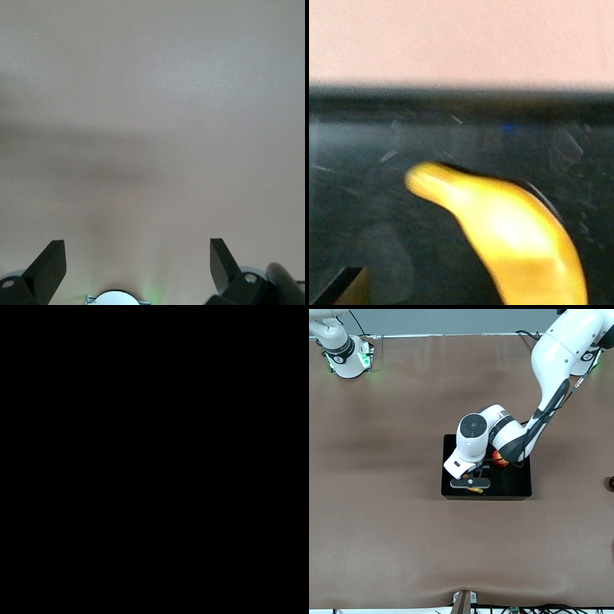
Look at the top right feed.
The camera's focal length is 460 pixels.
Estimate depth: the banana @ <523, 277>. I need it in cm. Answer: Looks like 19.7 centimetres.
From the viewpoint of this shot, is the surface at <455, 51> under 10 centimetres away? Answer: no
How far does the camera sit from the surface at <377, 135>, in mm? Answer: Its depth is about 234 millimetres.
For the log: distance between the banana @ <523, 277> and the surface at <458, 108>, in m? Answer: Estimated: 0.085 metres.
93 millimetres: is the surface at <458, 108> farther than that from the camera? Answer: yes
